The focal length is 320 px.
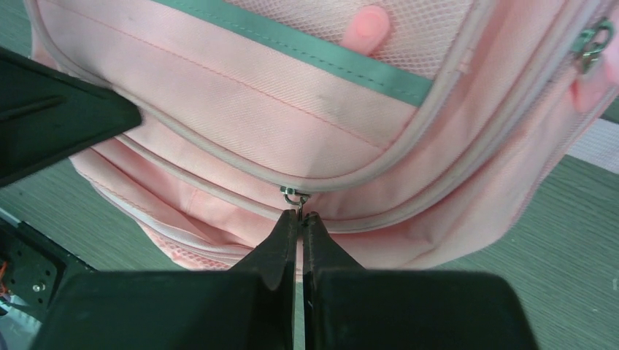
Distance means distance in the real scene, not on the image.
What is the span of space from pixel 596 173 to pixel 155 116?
262mm

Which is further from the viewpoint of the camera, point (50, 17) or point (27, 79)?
point (50, 17)

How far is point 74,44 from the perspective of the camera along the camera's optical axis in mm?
163

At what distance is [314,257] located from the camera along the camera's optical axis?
88 mm

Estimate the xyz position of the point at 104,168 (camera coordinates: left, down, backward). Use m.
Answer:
(0.117, -0.006, -0.182)

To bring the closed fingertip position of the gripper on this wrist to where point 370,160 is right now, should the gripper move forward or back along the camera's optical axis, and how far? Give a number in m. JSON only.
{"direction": "back", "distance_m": 0.027}

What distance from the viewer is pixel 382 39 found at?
0.108 metres

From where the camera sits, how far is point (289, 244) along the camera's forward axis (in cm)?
9.8

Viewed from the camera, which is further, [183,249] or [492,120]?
[183,249]

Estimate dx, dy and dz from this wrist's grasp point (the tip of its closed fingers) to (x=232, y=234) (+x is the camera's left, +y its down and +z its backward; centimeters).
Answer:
(3.8, 1.3, -2.8)

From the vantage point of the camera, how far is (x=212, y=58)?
135mm

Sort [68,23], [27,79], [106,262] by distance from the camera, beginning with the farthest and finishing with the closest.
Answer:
[106,262], [68,23], [27,79]

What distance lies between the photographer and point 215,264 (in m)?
0.190

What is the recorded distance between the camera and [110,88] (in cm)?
16.1

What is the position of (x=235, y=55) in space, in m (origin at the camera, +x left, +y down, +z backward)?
(0.029, -0.051, -0.130)

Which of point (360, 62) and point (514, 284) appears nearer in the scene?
point (360, 62)

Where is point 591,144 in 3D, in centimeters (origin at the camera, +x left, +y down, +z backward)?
(-17.8, -2.1, -19.5)

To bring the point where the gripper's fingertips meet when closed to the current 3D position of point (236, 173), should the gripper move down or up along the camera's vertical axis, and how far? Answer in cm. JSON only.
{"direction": "up", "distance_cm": 2.0}

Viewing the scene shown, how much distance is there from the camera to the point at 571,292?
0.215m

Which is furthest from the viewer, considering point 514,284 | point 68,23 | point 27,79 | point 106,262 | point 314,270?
point 106,262

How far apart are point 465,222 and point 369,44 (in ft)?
0.271

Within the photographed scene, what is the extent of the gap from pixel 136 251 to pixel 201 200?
0.182 m

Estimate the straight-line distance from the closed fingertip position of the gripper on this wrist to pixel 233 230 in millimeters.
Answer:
44

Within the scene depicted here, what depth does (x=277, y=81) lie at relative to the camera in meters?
0.125

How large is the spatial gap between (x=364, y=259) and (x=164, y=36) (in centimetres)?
13.9

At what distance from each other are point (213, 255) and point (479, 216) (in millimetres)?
141

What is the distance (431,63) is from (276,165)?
0.070 metres
